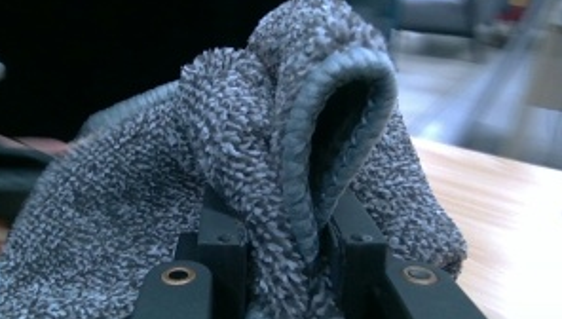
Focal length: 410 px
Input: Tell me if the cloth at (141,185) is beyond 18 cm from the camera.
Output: no
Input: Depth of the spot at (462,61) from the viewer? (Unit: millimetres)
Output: approximately 2911 mm
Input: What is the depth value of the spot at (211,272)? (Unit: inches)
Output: approximately 2.9 in
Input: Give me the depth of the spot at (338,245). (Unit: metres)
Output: approximately 0.077 m
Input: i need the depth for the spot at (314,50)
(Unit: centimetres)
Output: approximately 7.8 cm
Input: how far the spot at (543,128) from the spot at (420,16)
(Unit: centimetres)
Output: approximately 153.4 cm
